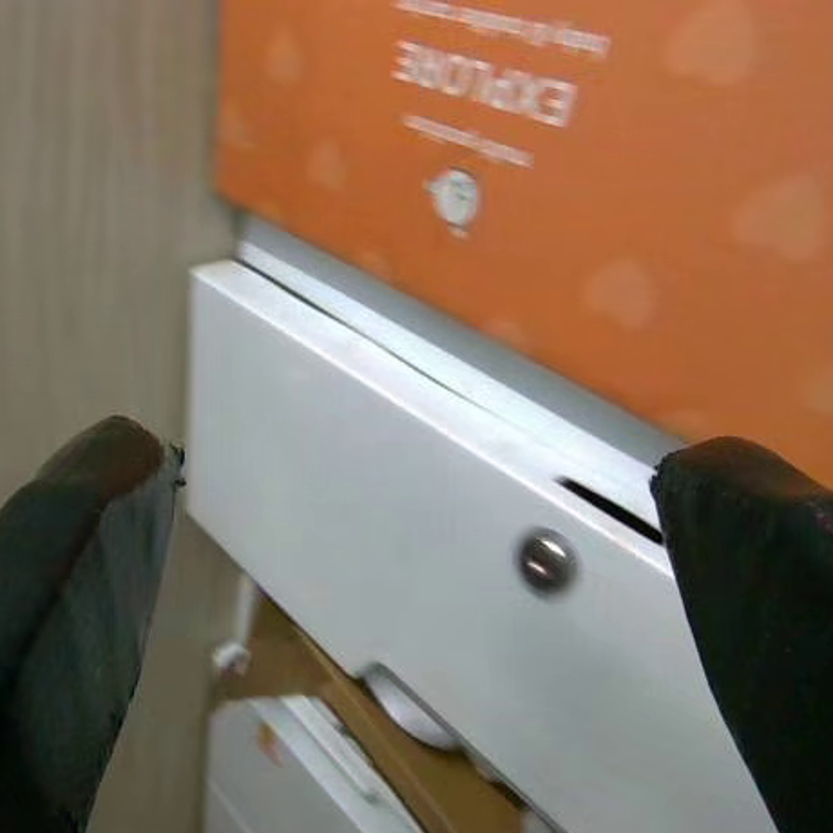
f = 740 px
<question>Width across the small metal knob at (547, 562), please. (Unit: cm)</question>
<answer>1.9 cm</answer>
